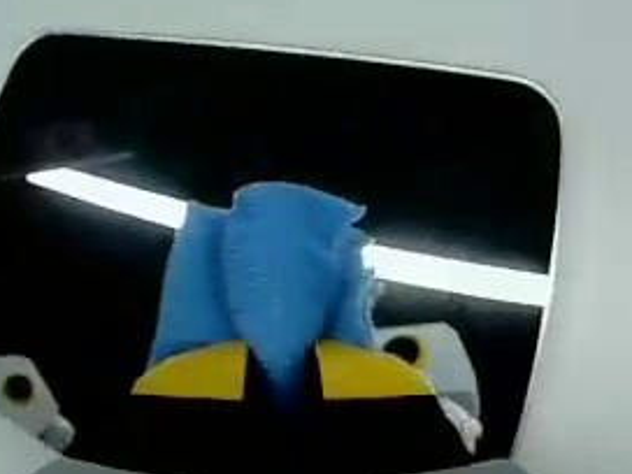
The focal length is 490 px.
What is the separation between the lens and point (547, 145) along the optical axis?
0.460 feet

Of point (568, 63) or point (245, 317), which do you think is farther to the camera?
point (568, 63)

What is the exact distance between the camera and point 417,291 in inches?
5.44

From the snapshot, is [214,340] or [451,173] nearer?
[214,340]

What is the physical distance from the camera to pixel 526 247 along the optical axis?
135 mm

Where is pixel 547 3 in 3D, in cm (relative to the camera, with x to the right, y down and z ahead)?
(9.3, -8.4, 15.9)

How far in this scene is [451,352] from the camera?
0.132 m

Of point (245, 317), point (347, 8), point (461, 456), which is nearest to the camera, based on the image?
point (461, 456)

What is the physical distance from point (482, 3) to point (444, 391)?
0.137 m

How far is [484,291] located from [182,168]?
0.105m

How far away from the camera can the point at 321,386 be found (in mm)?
96

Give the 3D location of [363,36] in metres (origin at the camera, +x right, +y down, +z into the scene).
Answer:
(0.019, -0.073, 0.169)

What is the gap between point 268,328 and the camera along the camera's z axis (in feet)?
0.356

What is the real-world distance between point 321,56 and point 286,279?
8.8cm

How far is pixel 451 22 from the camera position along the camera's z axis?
0.164 metres

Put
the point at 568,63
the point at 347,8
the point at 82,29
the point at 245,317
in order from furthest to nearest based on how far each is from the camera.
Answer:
the point at 82,29, the point at 347,8, the point at 568,63, the point at 245,317

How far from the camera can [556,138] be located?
0.459 ft

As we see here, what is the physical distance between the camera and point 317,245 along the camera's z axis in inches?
4.63

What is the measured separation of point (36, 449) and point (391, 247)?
14.5cm

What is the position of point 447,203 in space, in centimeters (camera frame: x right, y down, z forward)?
(3.9, -0.9, 14.3)

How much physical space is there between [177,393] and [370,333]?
0.051 metres

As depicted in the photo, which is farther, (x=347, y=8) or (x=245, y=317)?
(x=347, y=8)

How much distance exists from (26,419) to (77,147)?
0.353 feet
